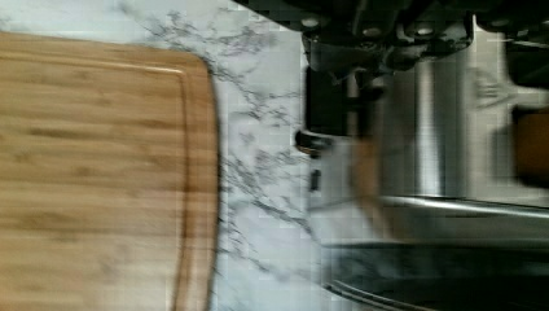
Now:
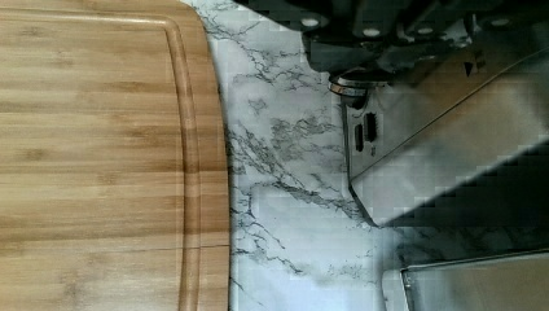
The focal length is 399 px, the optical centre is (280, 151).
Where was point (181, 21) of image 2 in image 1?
[192, 71]
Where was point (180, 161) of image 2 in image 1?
[182, 183]
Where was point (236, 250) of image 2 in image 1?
[220, 249]
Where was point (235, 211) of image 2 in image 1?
[221, 221]
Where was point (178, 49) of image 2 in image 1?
[188, 95]
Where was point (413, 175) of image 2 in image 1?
[333, 226]
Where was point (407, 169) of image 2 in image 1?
[330, 221]
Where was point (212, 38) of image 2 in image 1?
[217, 79]
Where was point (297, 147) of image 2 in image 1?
[274, 174]
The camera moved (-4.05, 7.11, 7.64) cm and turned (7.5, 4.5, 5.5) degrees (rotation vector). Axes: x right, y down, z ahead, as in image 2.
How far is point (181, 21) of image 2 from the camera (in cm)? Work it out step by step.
Match in image 1: (192, 71)
Lens distortion: small
Corrected for the turn = (192, 71) rotated by (-7.5, -4.5, -5.5) degrees = (155, 133)
Shift in y = 133 − 21 = 112 px
Pixels from centre = 133 − 151 = -18 px
Depth = (focal length × move down − pixels from centre × move ahead) / shift = (399 × 7.11 − (-18) × 7.64) / 112 = (2836.89 − (-137.52)) / 112 = 2974.41 / 112 = 26.6 cm
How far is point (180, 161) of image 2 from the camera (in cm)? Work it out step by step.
Match in image 1: (182, 183)
Lens distortion: small
Corrected for the turn = (182, 183) rotated by (-7.5, -4.5, -5.5) degrees = (152, 249)
Shift in y = 249 − 161 = 88 px
Pixels from centre = 249 − 151 = 98 px
Depth = (focal length × move down − pixels from centre × move ahead) / shift = (399 × 7.11 − 98 × 7.64) / 88 = (2836.89 − 748.72) / 88 = 2088.17 / 88 = 23.7 cm
